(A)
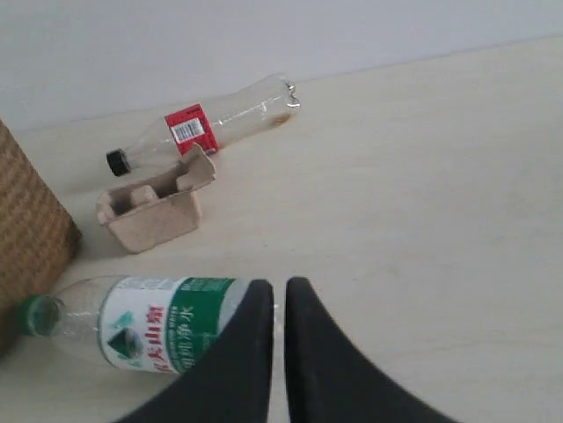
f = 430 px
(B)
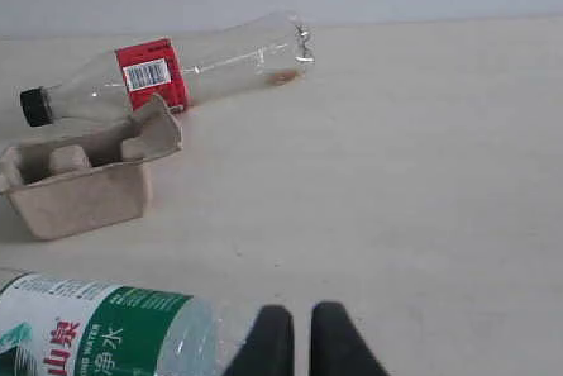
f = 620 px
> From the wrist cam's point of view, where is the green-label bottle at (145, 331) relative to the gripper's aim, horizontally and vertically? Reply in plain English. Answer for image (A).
That's 85 millimeters to the left and 110 millimeters down.
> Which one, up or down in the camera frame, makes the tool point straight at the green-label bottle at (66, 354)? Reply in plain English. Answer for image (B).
Down, as the camera sees it.
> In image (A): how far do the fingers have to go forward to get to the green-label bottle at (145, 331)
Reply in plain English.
132 millimeters more.
